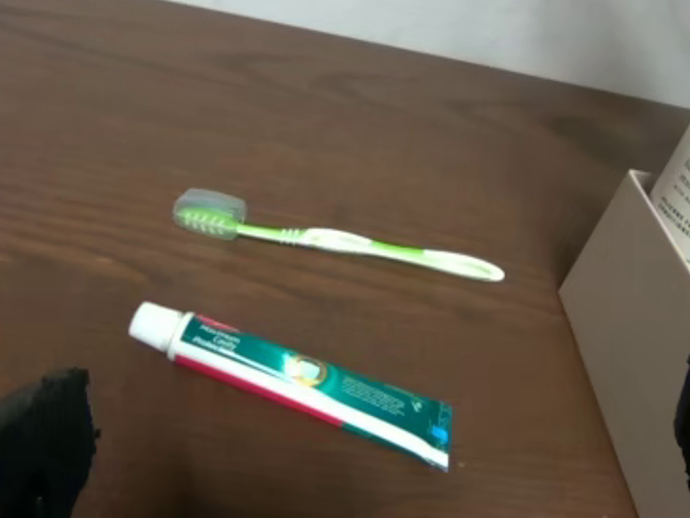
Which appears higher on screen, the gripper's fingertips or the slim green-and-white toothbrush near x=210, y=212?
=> the slim green-and-white toothbrush near x=210, y=212
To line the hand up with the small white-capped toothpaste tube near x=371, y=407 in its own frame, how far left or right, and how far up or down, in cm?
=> left 0.1 cm and down 12.8 cm
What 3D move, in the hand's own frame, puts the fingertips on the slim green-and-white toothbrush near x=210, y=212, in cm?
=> left 8.9 cm, down 9.1 cm and forward 22.0 cm
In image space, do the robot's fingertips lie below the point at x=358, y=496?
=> no
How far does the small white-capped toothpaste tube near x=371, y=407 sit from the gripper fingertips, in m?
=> 0.175 m
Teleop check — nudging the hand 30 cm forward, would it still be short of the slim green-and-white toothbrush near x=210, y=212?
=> no
